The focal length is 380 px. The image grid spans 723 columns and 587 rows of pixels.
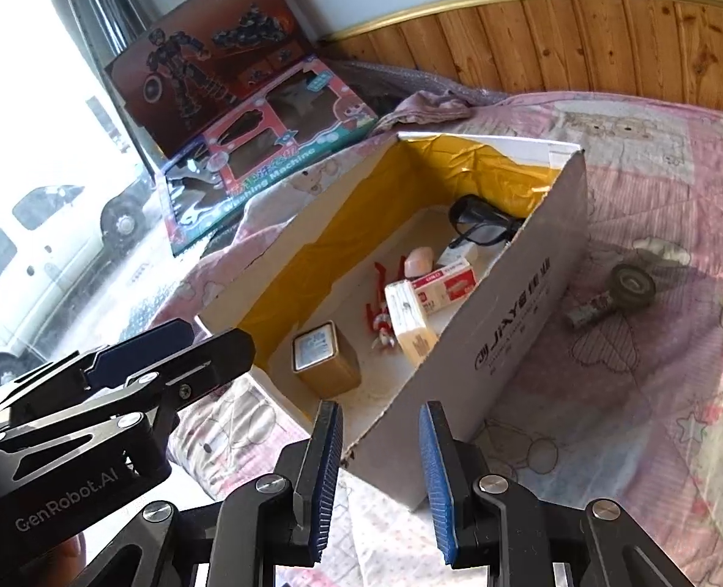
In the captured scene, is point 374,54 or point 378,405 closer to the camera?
point 378,405

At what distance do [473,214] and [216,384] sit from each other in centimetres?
33.4

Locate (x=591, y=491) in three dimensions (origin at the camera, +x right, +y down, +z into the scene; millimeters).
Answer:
(157, 134, 196)

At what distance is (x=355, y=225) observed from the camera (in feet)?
1.382

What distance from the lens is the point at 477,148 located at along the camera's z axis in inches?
13.72

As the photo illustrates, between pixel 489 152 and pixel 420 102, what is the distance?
0.414 m

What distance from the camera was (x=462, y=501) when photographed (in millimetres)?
70

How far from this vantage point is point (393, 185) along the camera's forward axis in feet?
1.432

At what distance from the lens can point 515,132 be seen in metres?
0.552

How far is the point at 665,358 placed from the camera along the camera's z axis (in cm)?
22.8

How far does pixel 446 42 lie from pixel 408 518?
0.793 m

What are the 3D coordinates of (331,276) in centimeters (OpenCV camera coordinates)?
(-3.4, -1.9, 41.8)

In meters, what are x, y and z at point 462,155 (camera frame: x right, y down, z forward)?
(0.105, -0.148, 0.372)

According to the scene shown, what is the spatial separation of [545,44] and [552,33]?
2.7 centimetres

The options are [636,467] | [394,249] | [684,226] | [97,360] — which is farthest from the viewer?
[394,249]

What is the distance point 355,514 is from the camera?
259 millimetres

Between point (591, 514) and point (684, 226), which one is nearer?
point (591, 514)

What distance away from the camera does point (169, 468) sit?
0.084 m

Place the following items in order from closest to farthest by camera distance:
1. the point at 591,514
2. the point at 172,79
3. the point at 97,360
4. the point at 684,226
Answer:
1. the point at 591,514
2. the point at 97,360
3. the point at 684,226
4. the point at 172,79

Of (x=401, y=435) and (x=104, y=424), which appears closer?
(x=104, y=424)

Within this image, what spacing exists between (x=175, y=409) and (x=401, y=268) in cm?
34.5

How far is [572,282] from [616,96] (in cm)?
44.8

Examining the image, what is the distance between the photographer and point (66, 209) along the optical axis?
347.7 centimetres
